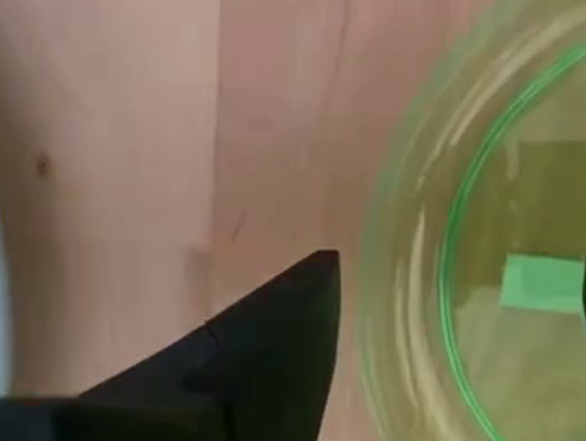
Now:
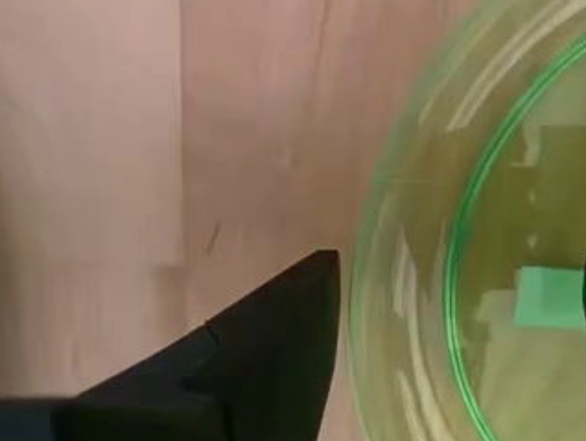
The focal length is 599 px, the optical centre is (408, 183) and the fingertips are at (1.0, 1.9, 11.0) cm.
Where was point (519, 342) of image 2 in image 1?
[505, 321]
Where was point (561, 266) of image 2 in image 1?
[543, 254]
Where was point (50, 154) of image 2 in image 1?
[100, 146]
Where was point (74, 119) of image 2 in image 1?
[122, 116]
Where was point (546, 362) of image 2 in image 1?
[531, 341]
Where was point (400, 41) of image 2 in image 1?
[405, 60]
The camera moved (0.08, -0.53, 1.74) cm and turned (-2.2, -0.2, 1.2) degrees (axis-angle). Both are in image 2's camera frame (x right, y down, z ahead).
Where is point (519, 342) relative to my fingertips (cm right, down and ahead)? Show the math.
In image 1: (505, 321)
Lens distortion: small
With the camera's turn undone = (505, 321) rotated by (2.2, 0.2, -1.2) degrees = (509, 295)
Shift in y = 295 - 342 = -47 px
Pixels from centre = 295 - 183 = 112 px
Depth = (focal length · move down - pixels from centre · move ahead) / shift = (599 · (-0.53) - 112 · 1.74) / (-47) = (-317.47 - 194.88) / (-47) = -512.35 / (-47) = 10.9 cm
Right of the camera = (x - centre x) · depth / focal length = (519 - 408) · 10.9 / 599 = 2.0 cm
Down from the camera = (y - centre y) · depth / focal length = (342 - 183) · 10.9 / 599 = 2.9 cm
Offset = (right, down, depth) - fingertips = (2.0, 2.9, 10.9) - (1.0, 1.9, 11.0) = (1.0, 1.0, -0.1) cm
Would the fingertips close on that exact spot? yes
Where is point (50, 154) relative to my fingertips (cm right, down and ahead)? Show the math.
In image 1: (100, 146)
Lens distortion: small
With the camera's turn undone = (100, 146) rotated by (2.2, 0.2, -1.2) degrees = (101, 129)
Shift in x = 101 - 50 = 51 px
Pixels from centre = 101 - 408 = -307 px
Depth = (focal length · move right - pixels from centre · move ahead) / shift = (599 · 0.08 - (-307) · 1.74) / 51 = (47.92 - (-534.18)) / 51 = 582.1 / 51 = 11.4 cm
Right of the camera = (x - centre x) · depth / focal length = (50 - 408) · 11.4 / 599 = -6.8 cm
Down from the camera = (y - centre y) · depth / focal length = (154 - 183) · 11.4 / 599 = -0.6 cm
Offset = (right, down, depth) - fingertips = (-6.8, -0.6, 11.4) - (1.0, 1.9, 11.0) = (-7.8, -2.5, 0.4) cm
Would the fingertips close on that exact spot? no
